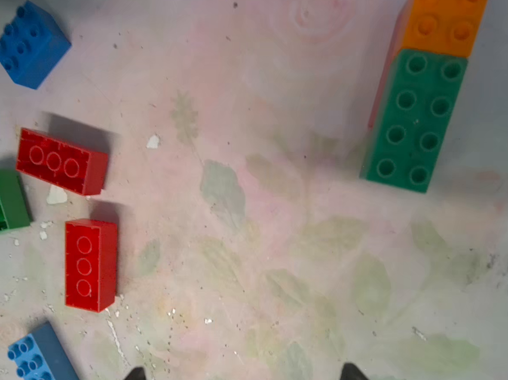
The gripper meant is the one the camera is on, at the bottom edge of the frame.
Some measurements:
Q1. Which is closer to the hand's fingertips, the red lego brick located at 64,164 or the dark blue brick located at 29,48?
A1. red lego brick

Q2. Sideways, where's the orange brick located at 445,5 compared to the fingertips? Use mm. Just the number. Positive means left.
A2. -102

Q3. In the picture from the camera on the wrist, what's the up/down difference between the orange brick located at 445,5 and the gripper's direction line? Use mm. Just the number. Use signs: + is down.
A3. -109

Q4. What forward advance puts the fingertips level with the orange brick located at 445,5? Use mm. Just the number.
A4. 109

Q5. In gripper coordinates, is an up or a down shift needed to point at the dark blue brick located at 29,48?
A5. up

